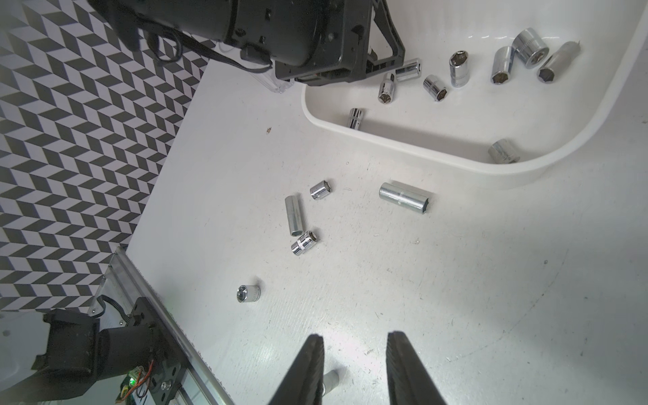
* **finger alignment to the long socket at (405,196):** 2.4in to the right, 0.1in up
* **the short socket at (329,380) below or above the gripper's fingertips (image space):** below
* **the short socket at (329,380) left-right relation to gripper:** left
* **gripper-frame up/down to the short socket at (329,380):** 5.5in down
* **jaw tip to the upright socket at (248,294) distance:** 8.5in
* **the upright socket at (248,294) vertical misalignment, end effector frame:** 4.8in down
